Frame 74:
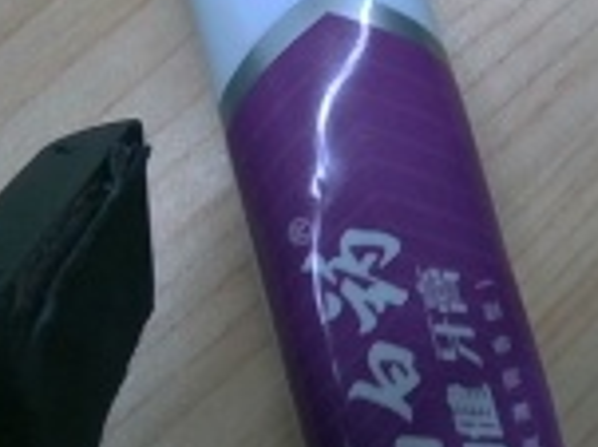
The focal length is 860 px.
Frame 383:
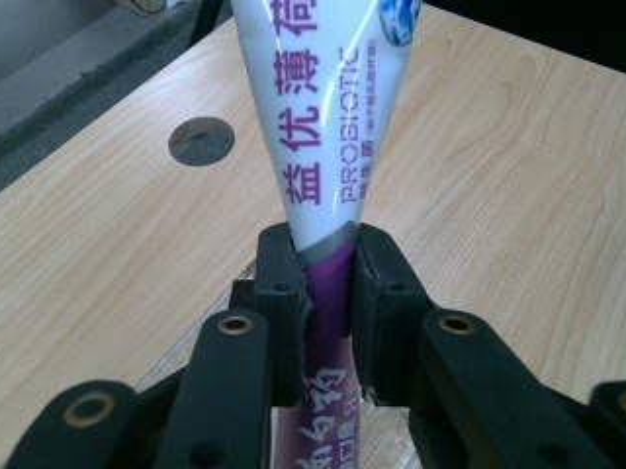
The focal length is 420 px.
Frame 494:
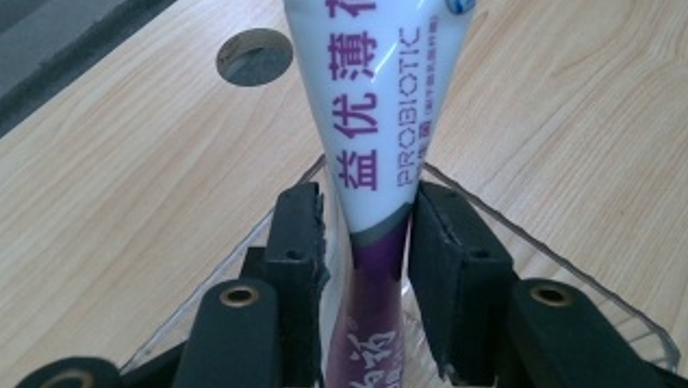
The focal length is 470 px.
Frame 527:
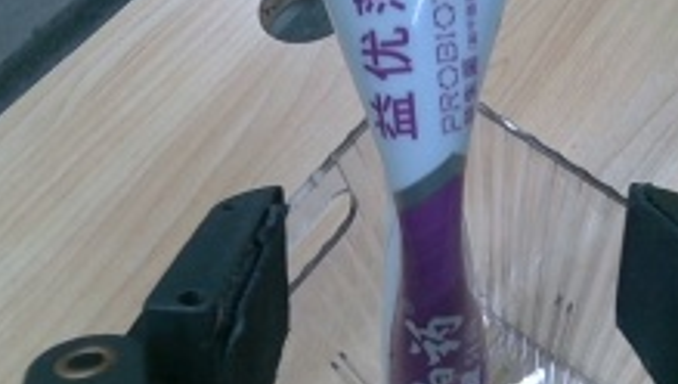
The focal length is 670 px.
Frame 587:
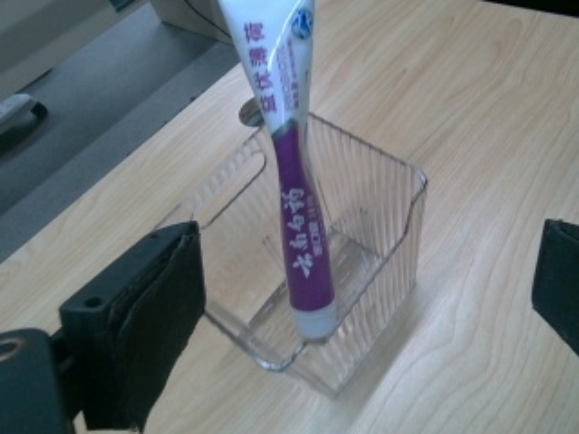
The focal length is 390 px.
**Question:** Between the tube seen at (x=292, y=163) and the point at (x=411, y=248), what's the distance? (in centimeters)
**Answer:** About 8 centimetres.

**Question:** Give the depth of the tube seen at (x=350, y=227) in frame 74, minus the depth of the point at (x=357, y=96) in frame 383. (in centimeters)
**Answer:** 3 centimetres.

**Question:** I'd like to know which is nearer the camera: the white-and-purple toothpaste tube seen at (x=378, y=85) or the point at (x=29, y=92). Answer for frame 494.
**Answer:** The white-and-purple toothpaste tube seen at (x=378, y=85).

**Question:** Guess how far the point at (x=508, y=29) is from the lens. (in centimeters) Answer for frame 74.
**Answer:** About 14 centimetres.

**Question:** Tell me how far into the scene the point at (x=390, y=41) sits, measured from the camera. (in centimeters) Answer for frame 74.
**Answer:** About 12 centimetres.

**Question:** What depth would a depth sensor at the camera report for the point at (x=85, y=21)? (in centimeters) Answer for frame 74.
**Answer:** About 14 centimetres.

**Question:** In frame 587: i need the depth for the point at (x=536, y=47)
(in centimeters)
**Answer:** About 35 centimetres.

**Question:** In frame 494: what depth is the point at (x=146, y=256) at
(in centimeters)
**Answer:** About 23 centimetres.

